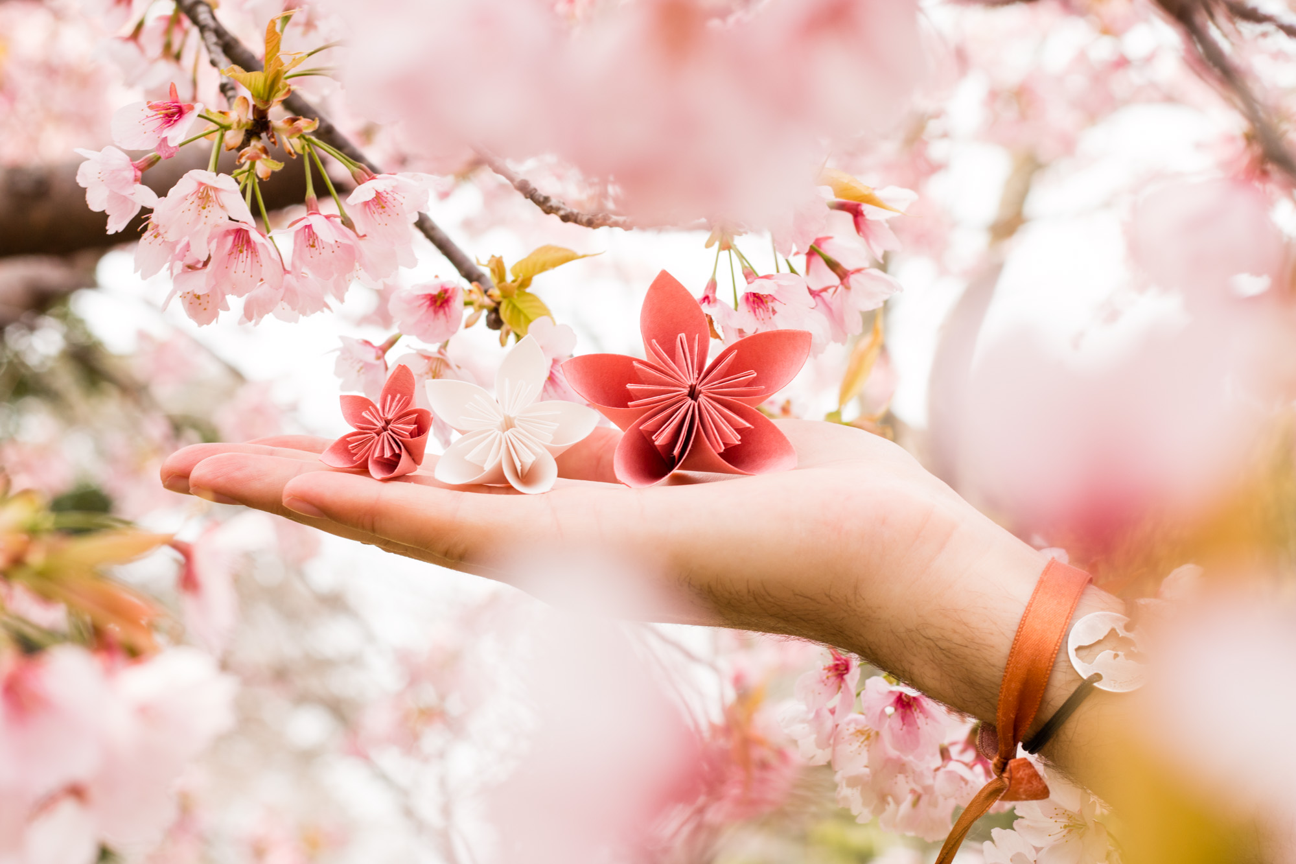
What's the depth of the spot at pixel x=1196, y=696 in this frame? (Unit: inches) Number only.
3.7

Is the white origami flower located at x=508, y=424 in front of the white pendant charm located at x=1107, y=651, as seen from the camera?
No.

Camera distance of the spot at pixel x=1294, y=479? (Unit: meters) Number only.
0.105

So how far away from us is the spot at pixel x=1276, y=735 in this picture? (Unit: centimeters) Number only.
9.6

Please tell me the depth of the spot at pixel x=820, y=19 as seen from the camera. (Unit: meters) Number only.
0.118

